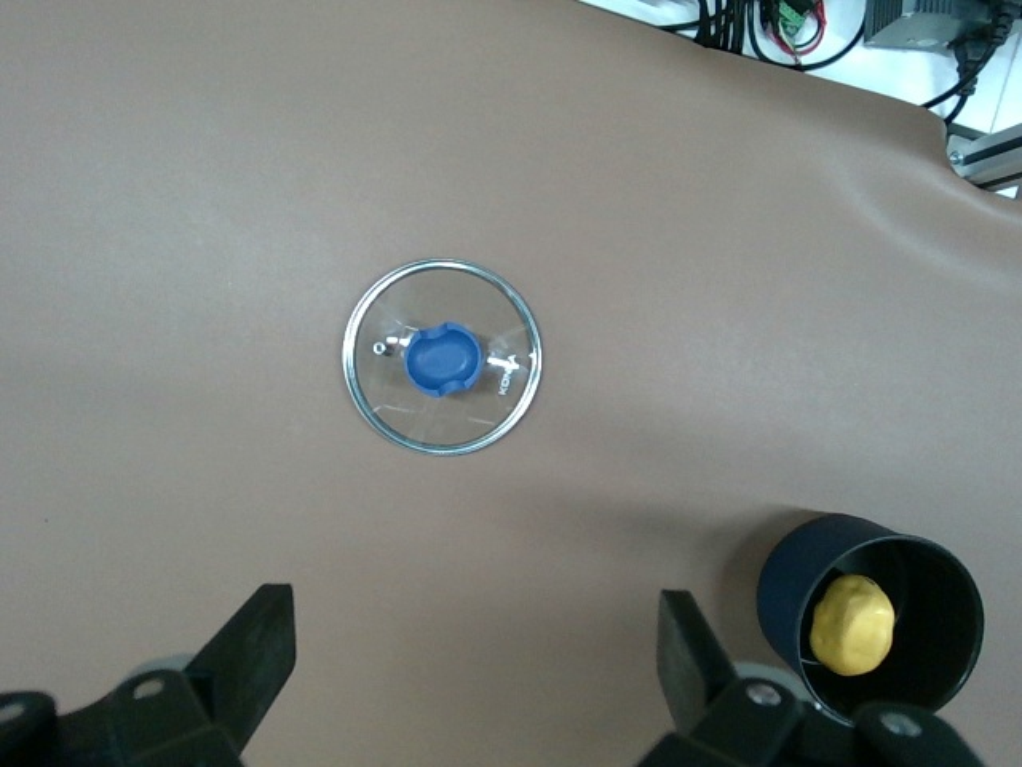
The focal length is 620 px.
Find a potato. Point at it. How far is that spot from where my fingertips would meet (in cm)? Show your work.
Where the fingertips would meet: at (477, 624), depth ~ 16.4 cm
Potato: at (853, 623), depth ~ 53.8 cm
Ahead = object depth - fingertip depth = 53.8 - 16.4 = 37.4 cm
Right of the fingertips ~ 30.6 cm
Down from the fingertips ~ 14.3 cm
Total distance = sqrt(ahead**2 + right**2 + down**2) = sqrt(37.4**2 + 30.6**2 + 14.3**2) = 50.4 cm
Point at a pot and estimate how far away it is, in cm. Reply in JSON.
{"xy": [786, 588], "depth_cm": 54.1}
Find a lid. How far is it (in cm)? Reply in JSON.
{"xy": [478, 421], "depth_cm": 55.7}
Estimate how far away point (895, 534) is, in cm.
51.9
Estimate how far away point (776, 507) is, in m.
0.590
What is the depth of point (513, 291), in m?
0.550
